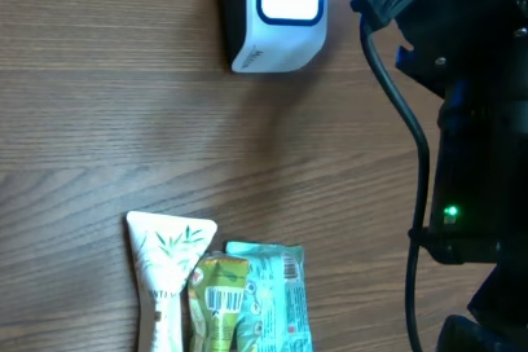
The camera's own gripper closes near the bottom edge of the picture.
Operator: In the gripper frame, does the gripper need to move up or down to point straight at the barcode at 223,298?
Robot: down
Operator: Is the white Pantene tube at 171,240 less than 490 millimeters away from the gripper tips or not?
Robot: yes
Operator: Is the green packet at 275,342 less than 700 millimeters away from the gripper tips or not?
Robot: yes
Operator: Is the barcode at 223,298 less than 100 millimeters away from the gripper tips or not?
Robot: no
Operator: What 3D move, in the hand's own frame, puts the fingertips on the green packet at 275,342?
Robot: right: 59 millimeters, down: 212 millimeters and forward: 204 millimeters
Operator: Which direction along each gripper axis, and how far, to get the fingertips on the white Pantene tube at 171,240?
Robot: left: 32 millimeters, down: 127 millimeters and forward: 238 millimeters
